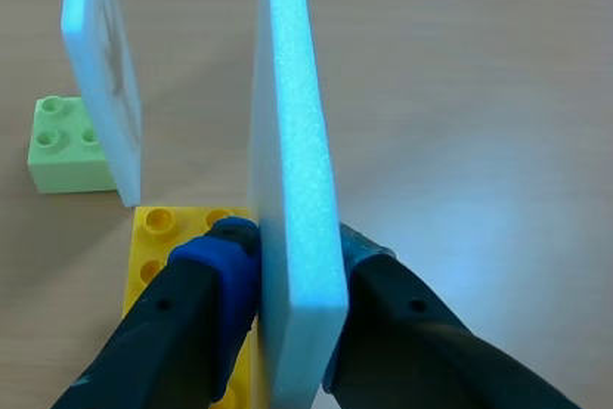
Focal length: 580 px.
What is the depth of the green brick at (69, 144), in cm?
20.6
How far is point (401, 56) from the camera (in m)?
0.261
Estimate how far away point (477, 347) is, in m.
0.079
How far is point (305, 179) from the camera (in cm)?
8.4
